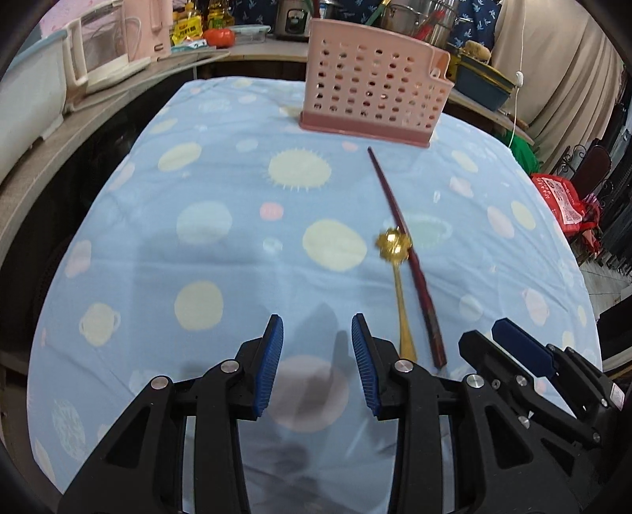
more remote of the surface at (156, 88) and the surface at (219, 369) = the surface at (156, 88)
more remote of the surface at (197, 99) and the surface at (275, 248) = the surface at (197, 99)
more remote of the surface at (214, 303) and the surface at (508, 193) = the surface at (508, 193)
sensor-to-surface at (377, 288) distance = 0.166m
Distance (the surface at (377, 288), the surface at (197, 99)) = 0.414m
the surface at (275, 248) to the surface at (156, 88) straight line = 0.504m
Distance (the surface at (219, 369), the surface at (214, 303)) = 0.077m
